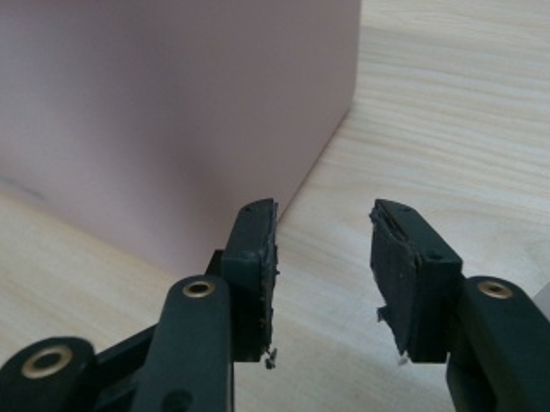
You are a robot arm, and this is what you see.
**Question:** Given point (377,330) and point (501,45), return the one closer to the camera.
**Answer:** point (377,330)

**Question:** Estimate depth: point (377,375). Use cm. Number only.
**Answer:** 12.7

**Question:** Point (545,38) — depth in cm? Number only.
**Answer:** 23.3

**Question:** Find the distance between point (145,186) and the camera. Use cm. Number only.
**Answer:** 11.0

**Question:** Quick one: point (153,241) or point (454,23), which is farther out from the camera?
**Answer:** point (454,23)

